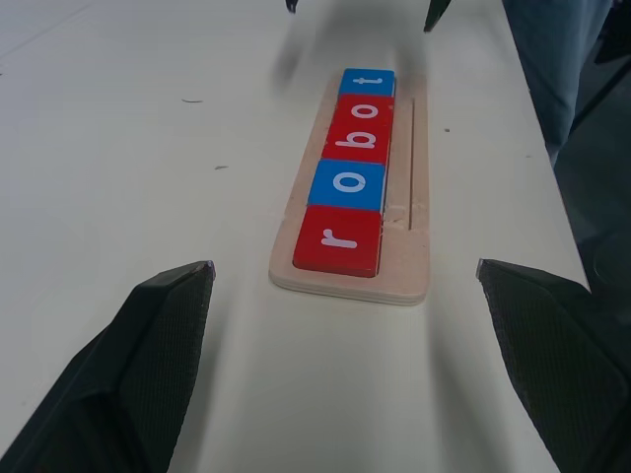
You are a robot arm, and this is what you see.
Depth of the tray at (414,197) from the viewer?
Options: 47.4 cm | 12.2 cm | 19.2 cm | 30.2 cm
19.2 cm
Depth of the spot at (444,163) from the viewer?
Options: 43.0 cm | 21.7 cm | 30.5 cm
21.7 cm
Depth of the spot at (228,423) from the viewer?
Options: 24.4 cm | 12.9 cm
12.9 cm
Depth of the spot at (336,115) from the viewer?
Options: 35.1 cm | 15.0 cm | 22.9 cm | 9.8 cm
22.9 cm
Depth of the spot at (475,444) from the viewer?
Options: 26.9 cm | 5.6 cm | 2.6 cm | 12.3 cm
12.3 cm
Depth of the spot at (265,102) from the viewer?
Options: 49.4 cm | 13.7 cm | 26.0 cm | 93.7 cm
26.0 cm
